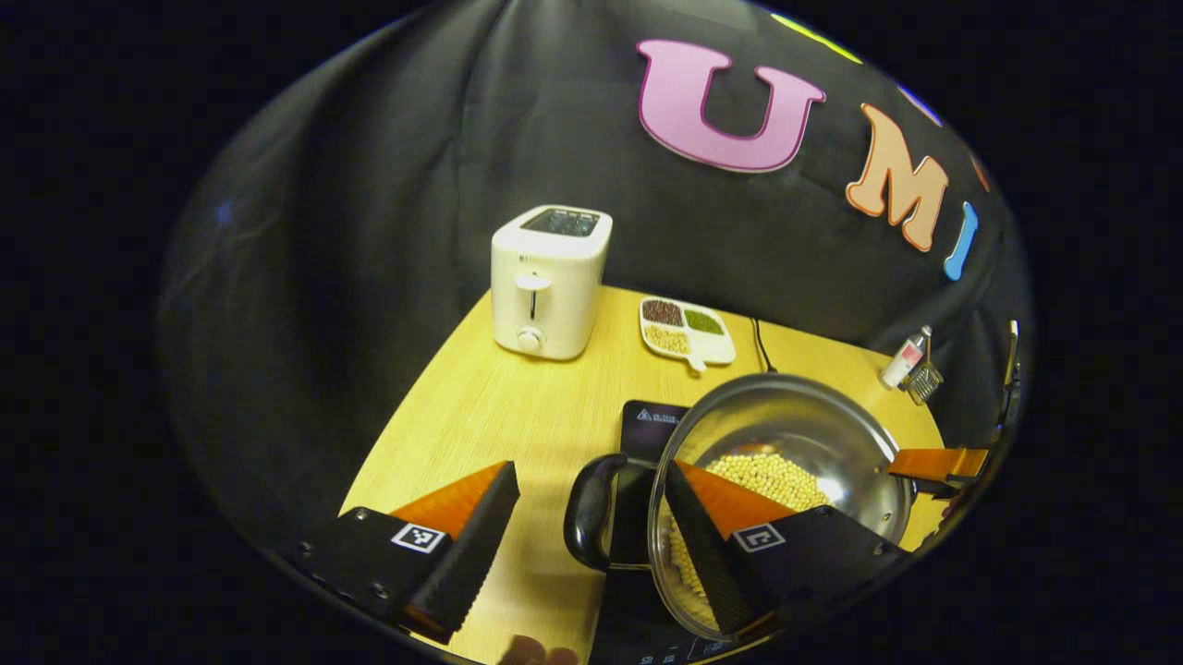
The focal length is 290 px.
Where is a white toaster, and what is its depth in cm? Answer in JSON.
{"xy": [552, 243], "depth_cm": 28.0}
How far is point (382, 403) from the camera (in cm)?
46.9
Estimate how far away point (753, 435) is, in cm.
22.3
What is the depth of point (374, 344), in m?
0.414
